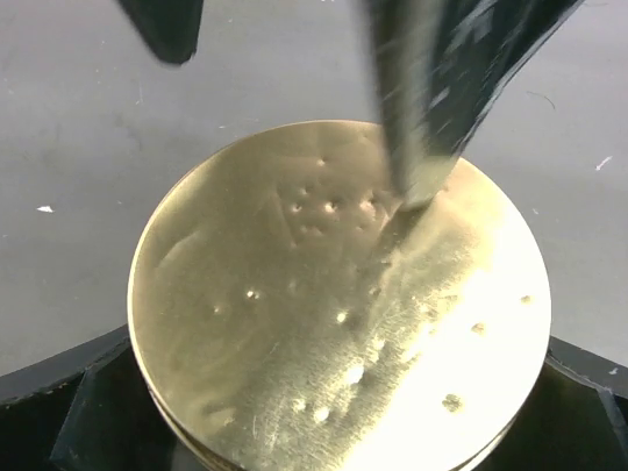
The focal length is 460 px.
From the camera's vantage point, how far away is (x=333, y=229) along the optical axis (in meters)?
0.09

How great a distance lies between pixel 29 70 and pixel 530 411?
0.844ft

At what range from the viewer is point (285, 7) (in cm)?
25.2

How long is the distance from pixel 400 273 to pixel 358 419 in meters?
0.03

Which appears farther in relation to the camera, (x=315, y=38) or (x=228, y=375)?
(x=315, y=38)

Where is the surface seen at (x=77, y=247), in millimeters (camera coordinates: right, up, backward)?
(-88, -4, -170)

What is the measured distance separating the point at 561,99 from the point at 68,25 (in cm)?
25.4

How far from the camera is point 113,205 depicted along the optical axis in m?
0.18

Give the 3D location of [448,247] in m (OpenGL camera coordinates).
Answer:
(0.026, -0.002, -0.088)

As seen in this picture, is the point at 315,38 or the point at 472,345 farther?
the point at 315,38

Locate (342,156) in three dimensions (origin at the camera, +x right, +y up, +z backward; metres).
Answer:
(0.006, 0.017, -0.101)

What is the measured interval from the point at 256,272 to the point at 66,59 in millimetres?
206

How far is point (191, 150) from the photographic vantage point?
0.640 feet

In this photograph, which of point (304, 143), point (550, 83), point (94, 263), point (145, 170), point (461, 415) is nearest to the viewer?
point (461, 415)

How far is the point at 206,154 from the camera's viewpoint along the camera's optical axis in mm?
194

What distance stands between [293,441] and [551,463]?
5.4 centimetres

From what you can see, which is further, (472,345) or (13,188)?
(13,188)

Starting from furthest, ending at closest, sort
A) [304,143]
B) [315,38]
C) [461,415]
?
[315,38] > [304,143] > [461,415]

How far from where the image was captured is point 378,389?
0.244ft

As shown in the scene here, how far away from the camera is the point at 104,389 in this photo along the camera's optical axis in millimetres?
90

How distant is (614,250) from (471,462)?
0.13 metres

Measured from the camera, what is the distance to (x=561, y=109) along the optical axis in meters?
0.20

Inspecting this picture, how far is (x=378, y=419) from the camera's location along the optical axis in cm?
7.2
